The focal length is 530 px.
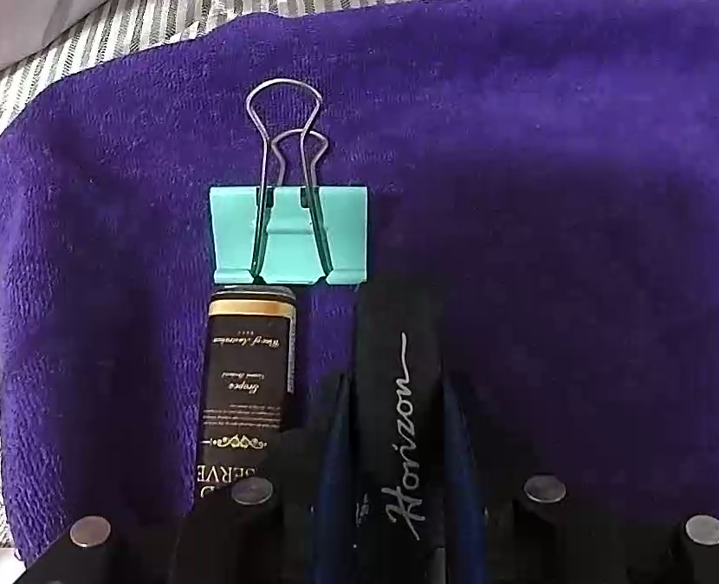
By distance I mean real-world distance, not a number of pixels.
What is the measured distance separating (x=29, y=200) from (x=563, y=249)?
152mm

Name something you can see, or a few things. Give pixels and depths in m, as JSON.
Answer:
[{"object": "black case", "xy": [401, 432], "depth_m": 0.112}, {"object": "purple towel", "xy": [577, 188], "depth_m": 0.161}, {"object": "clip", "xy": [288, 231], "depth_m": 0.135}]

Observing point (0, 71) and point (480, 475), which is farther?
point (0, 71)

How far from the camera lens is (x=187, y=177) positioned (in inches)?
5.86

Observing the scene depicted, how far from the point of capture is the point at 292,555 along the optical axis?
71 millimetres

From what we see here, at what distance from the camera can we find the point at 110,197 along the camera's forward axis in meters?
0.137

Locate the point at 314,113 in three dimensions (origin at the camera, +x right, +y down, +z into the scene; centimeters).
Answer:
(-1.5, -5.6, 16.0)

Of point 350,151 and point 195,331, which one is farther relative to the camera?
point 350,151

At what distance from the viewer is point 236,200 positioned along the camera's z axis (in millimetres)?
131

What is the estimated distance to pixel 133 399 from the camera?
0.399ft

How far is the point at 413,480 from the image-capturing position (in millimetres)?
109

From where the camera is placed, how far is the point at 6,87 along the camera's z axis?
18.8 centimetres

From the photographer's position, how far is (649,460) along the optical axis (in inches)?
4.82

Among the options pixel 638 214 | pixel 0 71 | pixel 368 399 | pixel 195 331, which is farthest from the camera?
pixel 0 71

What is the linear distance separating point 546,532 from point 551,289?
87 mm

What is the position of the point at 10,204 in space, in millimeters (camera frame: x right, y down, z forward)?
(-95, -22, 120)

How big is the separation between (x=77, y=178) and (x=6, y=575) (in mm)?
114

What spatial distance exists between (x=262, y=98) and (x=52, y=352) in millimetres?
95
